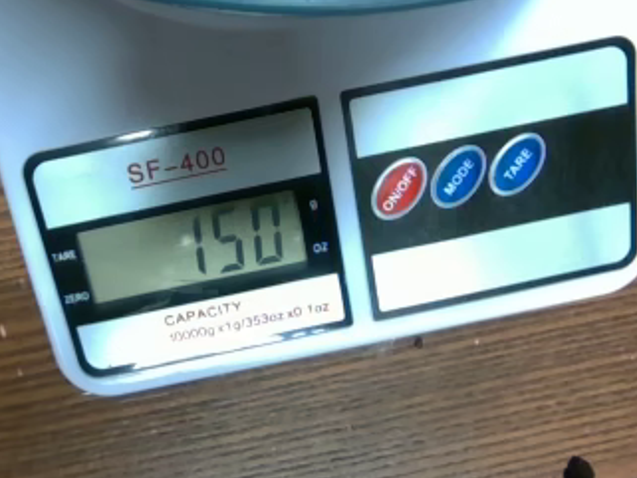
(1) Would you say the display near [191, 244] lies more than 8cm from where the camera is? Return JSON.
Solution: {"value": true}
